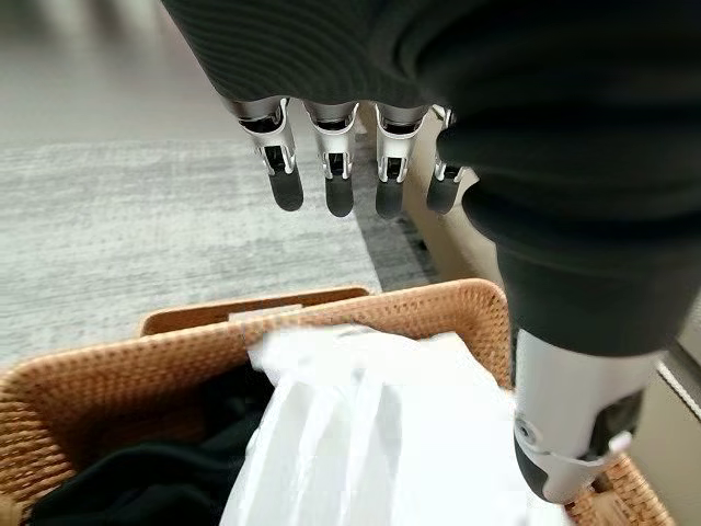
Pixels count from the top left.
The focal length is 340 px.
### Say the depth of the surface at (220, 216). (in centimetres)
70.9 centimetres

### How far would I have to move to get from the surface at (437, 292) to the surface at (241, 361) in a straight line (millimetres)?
183 millimetres

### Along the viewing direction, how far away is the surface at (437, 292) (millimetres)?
310 millimetres

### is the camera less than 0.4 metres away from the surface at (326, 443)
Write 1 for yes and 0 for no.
1

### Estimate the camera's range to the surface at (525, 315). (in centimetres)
6.5 centimetres

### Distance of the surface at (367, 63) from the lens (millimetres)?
69 millimetres

